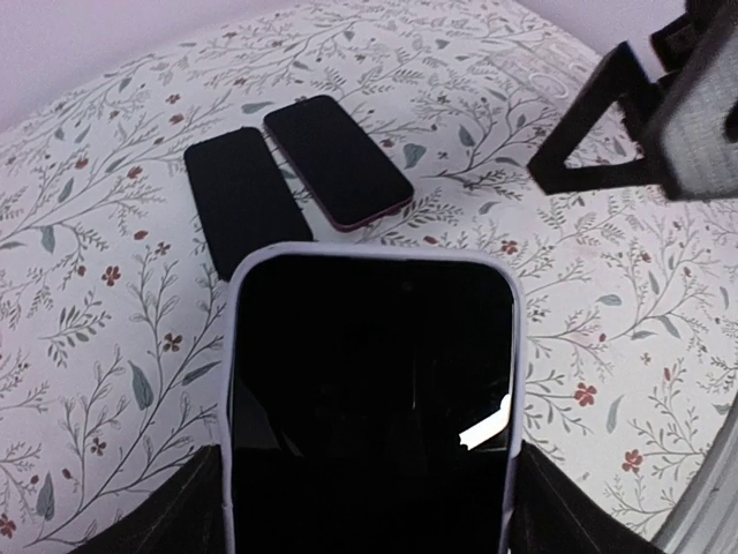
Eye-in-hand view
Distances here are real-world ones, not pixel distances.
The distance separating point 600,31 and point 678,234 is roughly 41 cm.
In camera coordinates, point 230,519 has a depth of 8 cm.
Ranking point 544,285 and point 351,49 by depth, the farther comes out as point 351,49.
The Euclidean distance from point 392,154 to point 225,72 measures 22 cm.
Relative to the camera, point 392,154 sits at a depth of 32 cm.
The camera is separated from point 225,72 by 38 cm.
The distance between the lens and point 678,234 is 31 cm.
